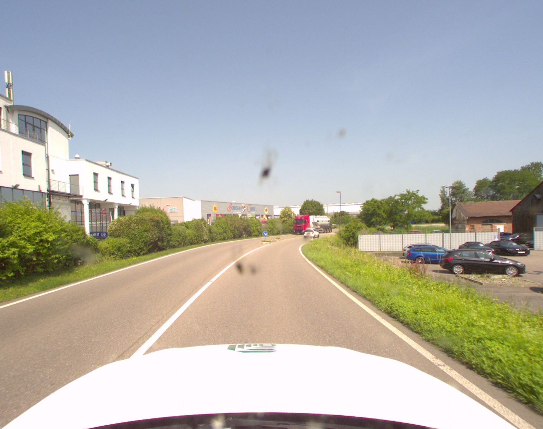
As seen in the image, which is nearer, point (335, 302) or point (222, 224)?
point (335, 302)

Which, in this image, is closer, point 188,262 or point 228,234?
point 188,262

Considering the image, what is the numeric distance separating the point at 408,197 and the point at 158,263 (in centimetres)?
6219

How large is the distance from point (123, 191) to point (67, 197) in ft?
33.5

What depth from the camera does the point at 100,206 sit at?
40.1 metres

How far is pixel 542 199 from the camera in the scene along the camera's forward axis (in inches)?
1684

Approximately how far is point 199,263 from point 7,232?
25.3 ft

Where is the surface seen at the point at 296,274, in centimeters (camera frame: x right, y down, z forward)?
(85, 211, 1058)

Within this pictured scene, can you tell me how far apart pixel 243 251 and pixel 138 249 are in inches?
311

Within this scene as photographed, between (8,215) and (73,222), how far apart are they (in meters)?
2.15

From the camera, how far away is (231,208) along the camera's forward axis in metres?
64.1

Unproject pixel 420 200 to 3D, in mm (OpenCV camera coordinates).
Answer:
(30554, -2708, 64994)

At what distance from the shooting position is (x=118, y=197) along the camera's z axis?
41.1 m

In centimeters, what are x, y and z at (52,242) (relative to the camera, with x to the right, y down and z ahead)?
(-685, 86, 877)

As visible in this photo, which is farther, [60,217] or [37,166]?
[37,166]

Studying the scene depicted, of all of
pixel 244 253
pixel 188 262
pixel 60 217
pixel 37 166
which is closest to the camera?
pixel 60 217

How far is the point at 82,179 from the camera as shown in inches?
1303

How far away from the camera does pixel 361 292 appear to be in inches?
284

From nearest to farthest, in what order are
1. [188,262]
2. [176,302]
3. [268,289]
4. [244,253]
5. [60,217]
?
[176,302], [268,289], [60,217], [188,262], [244,253]

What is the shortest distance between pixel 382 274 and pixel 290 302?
4.01m

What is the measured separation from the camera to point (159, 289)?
757 centimetres

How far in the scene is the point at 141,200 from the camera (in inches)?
1870

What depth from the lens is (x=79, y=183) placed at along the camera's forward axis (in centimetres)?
3307
